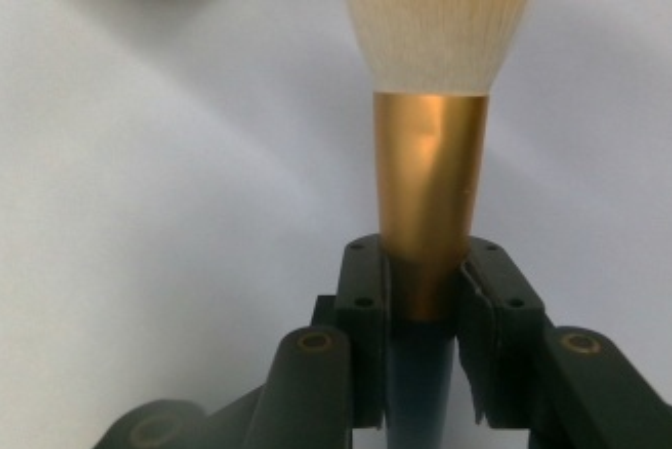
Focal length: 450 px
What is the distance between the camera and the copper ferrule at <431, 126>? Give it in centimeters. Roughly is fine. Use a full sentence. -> From the lens, the copper ferrule at <431, 126> is about 7 centimetres away.
